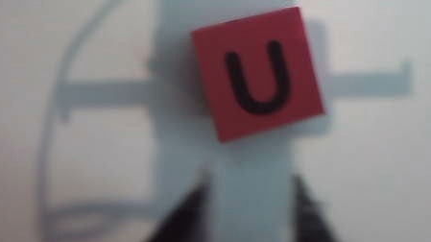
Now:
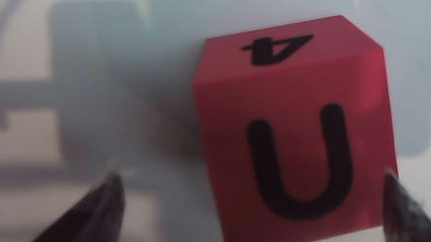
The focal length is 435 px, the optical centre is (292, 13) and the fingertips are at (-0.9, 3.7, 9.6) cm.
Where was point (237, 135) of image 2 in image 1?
[218, 61]
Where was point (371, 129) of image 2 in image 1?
[298, 55]
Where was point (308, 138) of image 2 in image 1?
[260, 62]
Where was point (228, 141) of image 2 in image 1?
[213, 65]
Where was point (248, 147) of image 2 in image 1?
[225, 68]
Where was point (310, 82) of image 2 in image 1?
[259, 27]
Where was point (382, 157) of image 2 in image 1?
[306, 73]
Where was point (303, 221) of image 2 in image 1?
[263, 116]
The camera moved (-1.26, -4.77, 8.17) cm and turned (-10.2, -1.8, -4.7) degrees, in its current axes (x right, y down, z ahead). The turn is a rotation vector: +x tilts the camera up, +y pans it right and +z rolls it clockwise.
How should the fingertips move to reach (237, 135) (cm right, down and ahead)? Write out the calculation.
Match in image 1: (218, 61)
Lens distortion: small
Corrected for the turn = (218, 61) rotated by (10.2, 1.8, 4.7) degrees = (232, -22)
Parallax in y = -22 - 135 = -157 px
Pixels from centre = -22 - 13 = -35 px
Depth = (focal length * move down - pixels from centre * move ahead) / parallax = (435 * (-4.77) - (-35) * 8.17) / (-157) = (-2074.95 - (-285.95)) / (-157) = -1789 / (-157) = 11.4 cm
Right of the camera = (x - centre x) * depth / focal length = (237 - 292) * 11.4 / 435 = -1.4 cm
Down from the camera = (y - centre y) * depth / focal length = (135 - 13) * 11.4 / 435 = 3.2 cm
From the fingertips = (right, down, depth) - fingertips = (-1.4, 3.2, 11.4) - (-0.9, 3.7, 9.6) = (-0.5, -0.5, 1.8) cm
Would closing now pinch that exact spot? no
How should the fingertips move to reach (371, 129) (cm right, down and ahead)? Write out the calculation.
Match in image 1: (298, 55)
Lens distortion: small
Corrected for the turn = (298, 55) rotated by (10.2, 1.8, 4.7) degrees = (311, -22)
Parallax in y = -22 - 129 = -151 px
Pixels from centre = -22 - 13 = -35 px
Depth = (focal length * move down - pixels from centre * move ahead) / parallax = (435 * (-4.77) - (-35) * 8.17) / (-151) = (-2074.95 - (-285.95)) / (-151) = -1789 / (-151) = 11.8 cm
Right of the camera = (x - centre x) * depth / focal length = (371 - 292) * 11.8 / 435 = 2.1 cm
Down from the camera = (y - centre y) * depth / focal length = (129 - 13) * 11.8 / 435 = 3.1 cm
From the fingertips = (right, down, depth) - fingertips = (2.1, 3.1, 11.8) - (-0.9, 3.7, 9.6) = (3.0, -0.6, 2.2) cm
Would closing now pinch that exact spot? no
